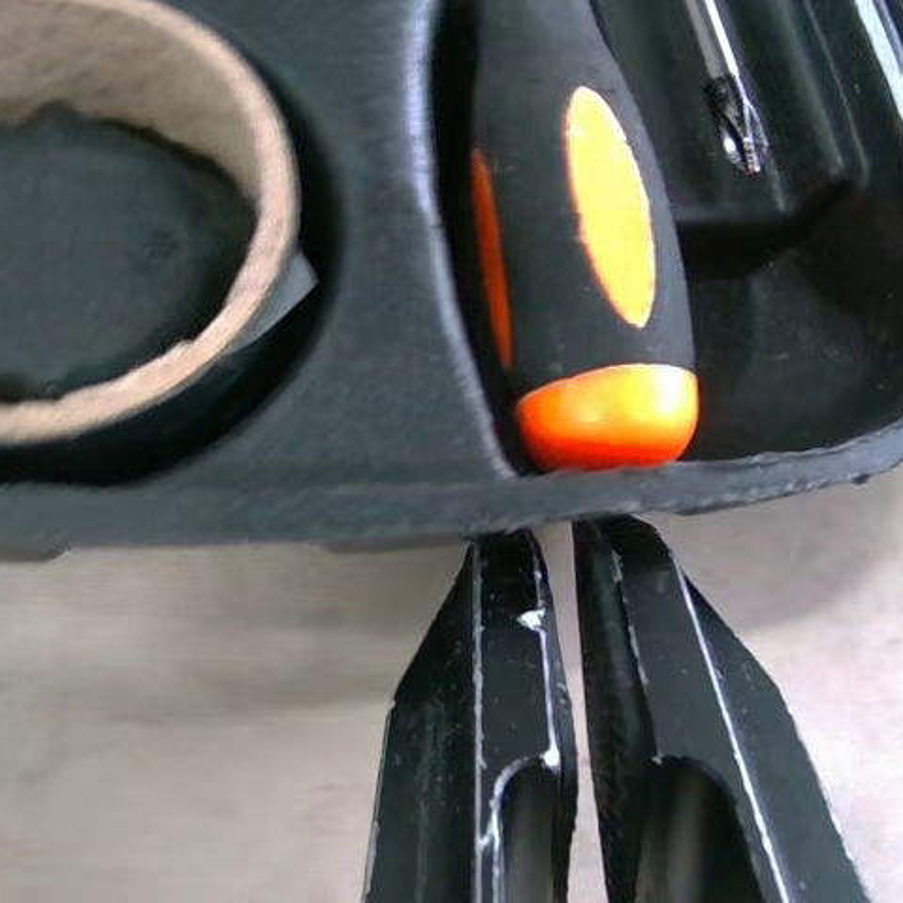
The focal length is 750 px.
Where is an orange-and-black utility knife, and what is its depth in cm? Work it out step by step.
Location: (584, 273)
Opposite edges: (480, 245), (671, 218)
Apparent span = √((671 - 480)² + (245 - 218)²) = 193 px
Real span ≈ 2.5 cm
Distance from the camera = focal length · real span / apparent span = 750 · 2.5 / 193 = 9.7 cm
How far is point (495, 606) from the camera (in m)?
0.072
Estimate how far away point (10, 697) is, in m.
0.097
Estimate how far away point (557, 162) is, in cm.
9.3
